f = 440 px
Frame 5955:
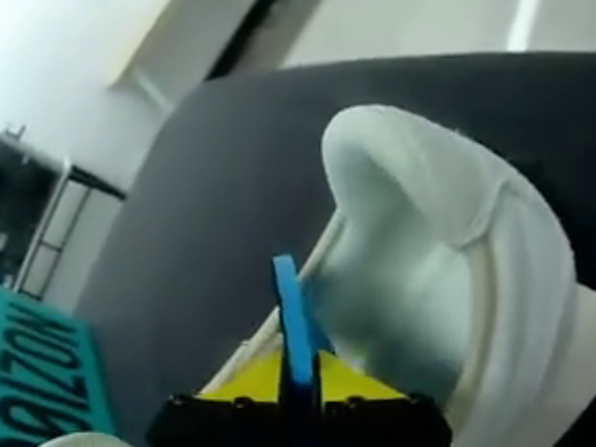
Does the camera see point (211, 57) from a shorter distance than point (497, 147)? no
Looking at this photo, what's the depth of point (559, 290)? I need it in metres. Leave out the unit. 0.09
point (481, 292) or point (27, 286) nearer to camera point (481, 292)
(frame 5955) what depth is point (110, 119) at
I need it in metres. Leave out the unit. 2.57
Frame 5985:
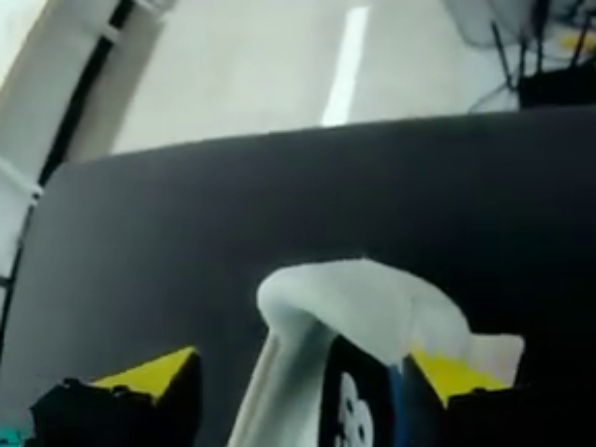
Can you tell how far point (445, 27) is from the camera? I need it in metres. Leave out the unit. 1.18
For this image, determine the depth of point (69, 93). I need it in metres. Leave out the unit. 2.68
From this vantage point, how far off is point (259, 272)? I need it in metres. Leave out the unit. 0.30
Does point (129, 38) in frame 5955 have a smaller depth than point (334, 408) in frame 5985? no
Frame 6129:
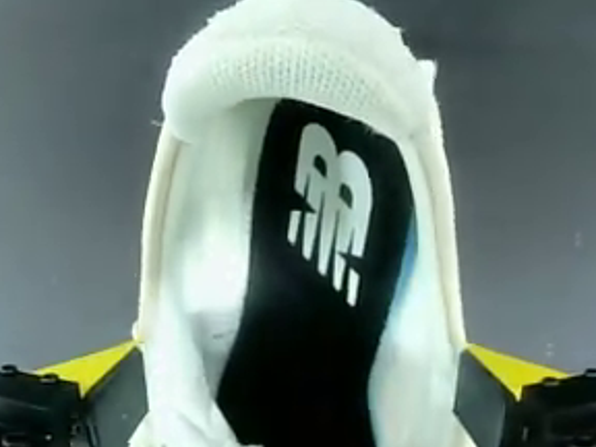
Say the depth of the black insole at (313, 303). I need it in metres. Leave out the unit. 0.15
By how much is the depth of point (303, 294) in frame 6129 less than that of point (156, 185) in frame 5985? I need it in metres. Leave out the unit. 0.27
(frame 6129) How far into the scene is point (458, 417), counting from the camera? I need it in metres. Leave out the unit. 0.10
